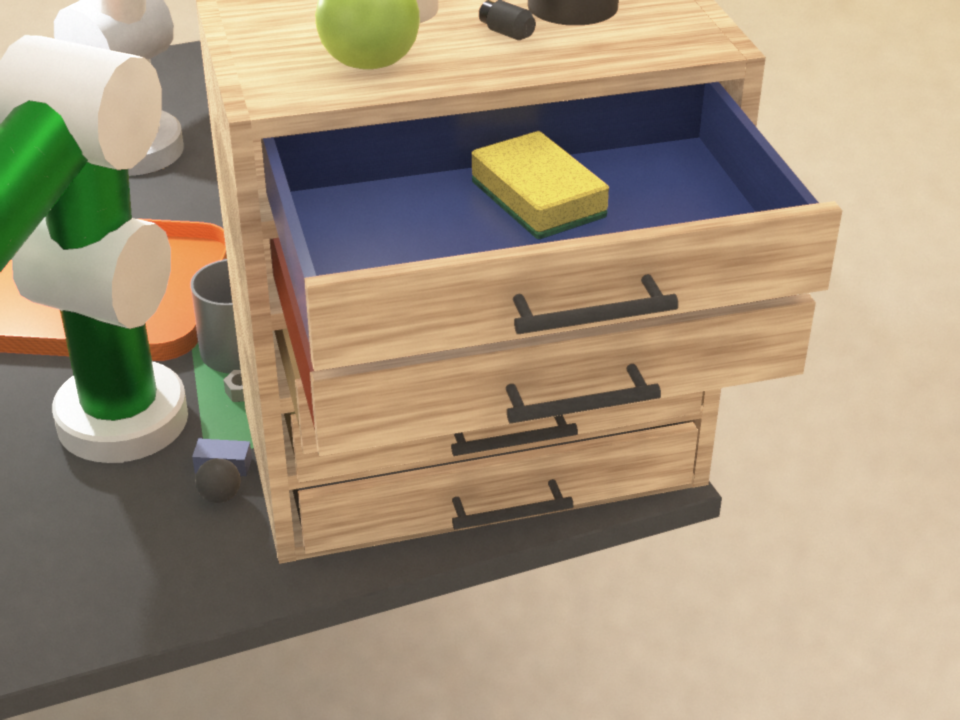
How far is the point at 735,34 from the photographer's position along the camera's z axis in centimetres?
119.8

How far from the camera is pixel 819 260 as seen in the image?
3.443 feet

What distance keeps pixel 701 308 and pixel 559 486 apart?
1.233 ft

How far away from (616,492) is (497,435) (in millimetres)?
153

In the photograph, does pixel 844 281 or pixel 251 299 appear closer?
pixel 251 299

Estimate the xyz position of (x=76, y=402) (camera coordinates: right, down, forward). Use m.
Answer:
(-0.405, 0.043, 1.490)

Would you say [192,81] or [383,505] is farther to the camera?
[192,81]

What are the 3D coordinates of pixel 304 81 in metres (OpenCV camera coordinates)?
(-0.134, -0.213, 1.133)

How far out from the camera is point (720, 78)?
1168mm

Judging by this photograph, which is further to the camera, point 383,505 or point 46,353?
point 46,353

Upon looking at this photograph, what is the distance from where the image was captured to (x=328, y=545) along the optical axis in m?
1.350

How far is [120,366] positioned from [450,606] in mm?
874

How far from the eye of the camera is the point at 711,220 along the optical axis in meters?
1.014

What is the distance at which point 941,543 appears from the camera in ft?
7.468

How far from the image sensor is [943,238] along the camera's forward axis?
115.89 inches

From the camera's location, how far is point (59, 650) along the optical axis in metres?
1.282

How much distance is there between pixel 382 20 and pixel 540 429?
38.7 cm
